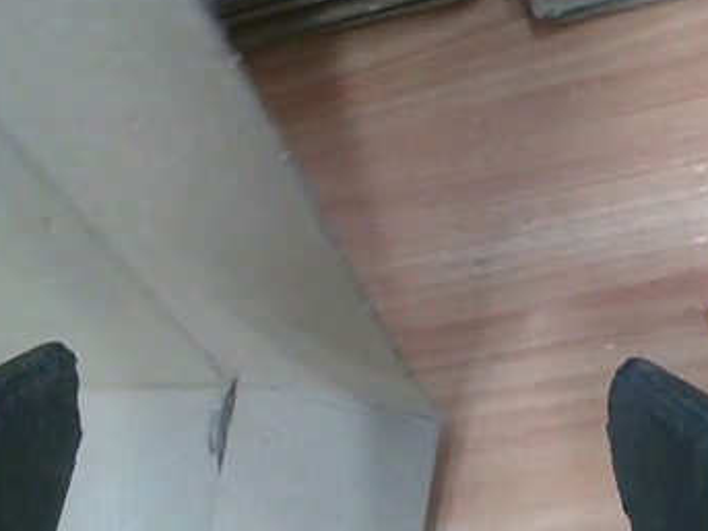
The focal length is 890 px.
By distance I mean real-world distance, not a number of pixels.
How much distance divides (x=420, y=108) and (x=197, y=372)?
91 millimetres

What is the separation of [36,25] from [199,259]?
2.53 inches

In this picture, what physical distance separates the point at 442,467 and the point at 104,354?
3.66 inches

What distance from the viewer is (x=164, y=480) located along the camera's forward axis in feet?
0.789

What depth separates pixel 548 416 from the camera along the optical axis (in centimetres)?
21.4

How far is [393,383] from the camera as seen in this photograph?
0.681 ft

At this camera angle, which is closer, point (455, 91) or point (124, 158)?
point (124, 158)

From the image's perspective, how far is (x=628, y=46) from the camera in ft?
0.727

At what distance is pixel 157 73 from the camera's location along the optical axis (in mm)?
124

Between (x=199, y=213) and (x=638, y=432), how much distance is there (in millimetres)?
83

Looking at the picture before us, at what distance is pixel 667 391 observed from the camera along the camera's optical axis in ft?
0.390

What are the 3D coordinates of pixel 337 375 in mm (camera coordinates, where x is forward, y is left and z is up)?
(210, 4, -26)

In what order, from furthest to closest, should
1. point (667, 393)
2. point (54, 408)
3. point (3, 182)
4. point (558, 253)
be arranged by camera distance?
1. point (558, 253)
2. point (3, 182)
3. point (54, 408)
4. point (667, 393)

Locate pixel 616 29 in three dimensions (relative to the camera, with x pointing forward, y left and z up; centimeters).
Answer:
(22.3, -6.7, 6.0)

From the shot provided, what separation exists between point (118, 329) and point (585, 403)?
4.55 inches

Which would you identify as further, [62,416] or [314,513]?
[314,513]

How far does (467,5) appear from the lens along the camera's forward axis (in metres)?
0.236

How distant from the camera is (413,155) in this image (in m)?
0.234

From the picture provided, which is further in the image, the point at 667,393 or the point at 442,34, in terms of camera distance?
the point at 442,34

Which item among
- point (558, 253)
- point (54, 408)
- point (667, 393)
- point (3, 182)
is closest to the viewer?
point (667, 393)

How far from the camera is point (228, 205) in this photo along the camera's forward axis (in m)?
0.153

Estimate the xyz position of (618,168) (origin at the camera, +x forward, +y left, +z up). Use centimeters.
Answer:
(21.8, -6.6, 2.4)

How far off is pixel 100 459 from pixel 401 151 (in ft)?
0.389
